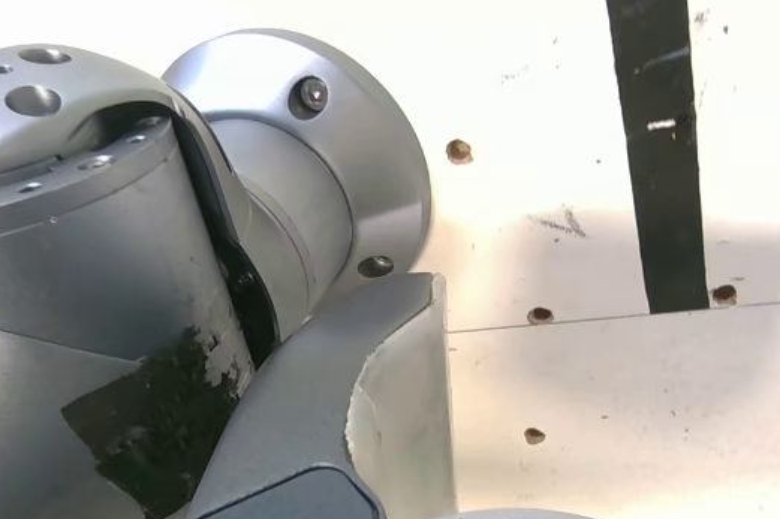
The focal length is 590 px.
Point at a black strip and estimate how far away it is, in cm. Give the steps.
Location: (646, 3)
Edge pixels: (628, 144), (695, 137)
Span in pixels = √((695 - 628)² + (144 - 137)²) = 67 px
True span ≈ 1.9 cm
Depth = focal length × true span / span in pixels = 590 × 1.9 / 67 = 16.7 cm
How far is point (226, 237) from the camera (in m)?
0.13
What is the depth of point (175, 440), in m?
0.12
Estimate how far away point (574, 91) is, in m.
0.17
